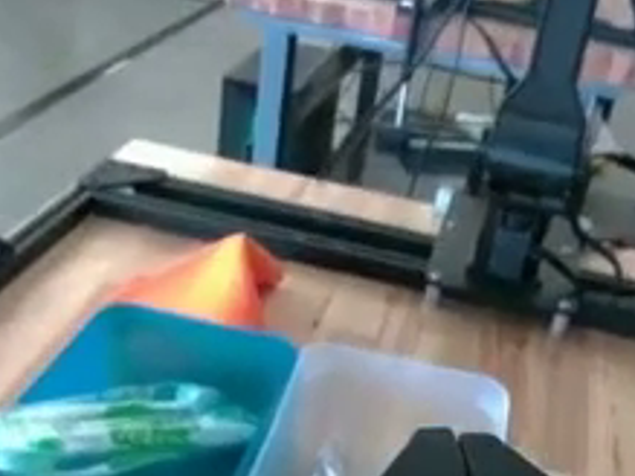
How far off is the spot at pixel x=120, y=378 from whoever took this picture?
About 59.3 cm.
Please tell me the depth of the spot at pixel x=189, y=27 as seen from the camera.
The depth is 468.1 cm.
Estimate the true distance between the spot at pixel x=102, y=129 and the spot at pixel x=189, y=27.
~147.4 cm
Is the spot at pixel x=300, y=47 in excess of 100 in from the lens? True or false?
False.
